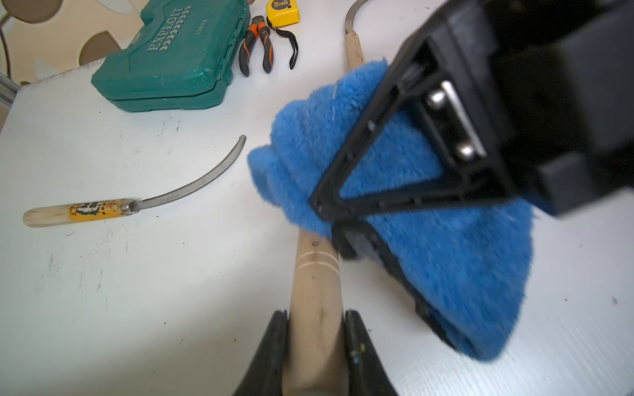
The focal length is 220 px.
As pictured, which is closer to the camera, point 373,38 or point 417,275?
point 417,275

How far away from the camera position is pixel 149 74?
1.027 feet

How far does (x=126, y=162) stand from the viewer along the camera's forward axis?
1.062ft

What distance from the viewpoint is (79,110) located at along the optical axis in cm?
39.2

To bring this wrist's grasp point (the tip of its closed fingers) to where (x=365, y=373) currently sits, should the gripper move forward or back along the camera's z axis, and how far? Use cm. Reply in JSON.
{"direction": "back", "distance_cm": 3.7}

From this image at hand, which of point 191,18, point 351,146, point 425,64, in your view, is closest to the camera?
point 425,64

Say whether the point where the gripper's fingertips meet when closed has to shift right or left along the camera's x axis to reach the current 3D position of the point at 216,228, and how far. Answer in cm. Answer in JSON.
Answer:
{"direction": "left", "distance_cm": 11.6}

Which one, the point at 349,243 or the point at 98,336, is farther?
the point at 98,336

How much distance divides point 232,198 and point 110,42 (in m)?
0.497

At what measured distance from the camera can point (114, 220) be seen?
0.922 feet

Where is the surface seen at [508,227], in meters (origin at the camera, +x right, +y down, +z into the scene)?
(0.084, 0.012, 0.097)

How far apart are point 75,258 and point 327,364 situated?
357mm

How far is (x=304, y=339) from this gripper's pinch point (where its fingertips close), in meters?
0.021

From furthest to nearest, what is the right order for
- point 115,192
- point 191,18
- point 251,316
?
point 191,18 > point 115,192 > point 251,316

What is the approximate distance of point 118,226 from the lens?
278mm

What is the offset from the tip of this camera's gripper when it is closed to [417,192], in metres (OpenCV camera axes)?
(0.045, -0.052, 0.003)

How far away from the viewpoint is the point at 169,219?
27.2cm

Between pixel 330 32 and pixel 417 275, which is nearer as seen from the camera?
pixel 417 275

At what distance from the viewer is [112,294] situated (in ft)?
0.798

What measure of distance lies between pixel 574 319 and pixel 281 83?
409 mm

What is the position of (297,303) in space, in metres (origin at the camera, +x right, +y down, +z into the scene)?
(-0.007, 0.041, 0.091)

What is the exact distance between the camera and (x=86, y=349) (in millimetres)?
223

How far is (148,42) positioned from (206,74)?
0.141m

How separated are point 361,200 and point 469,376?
17.6 centimetres

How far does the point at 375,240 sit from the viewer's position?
0.116 m

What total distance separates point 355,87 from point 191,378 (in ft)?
0.852

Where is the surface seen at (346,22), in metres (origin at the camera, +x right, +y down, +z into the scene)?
(0.053, -0.285, 0.386)
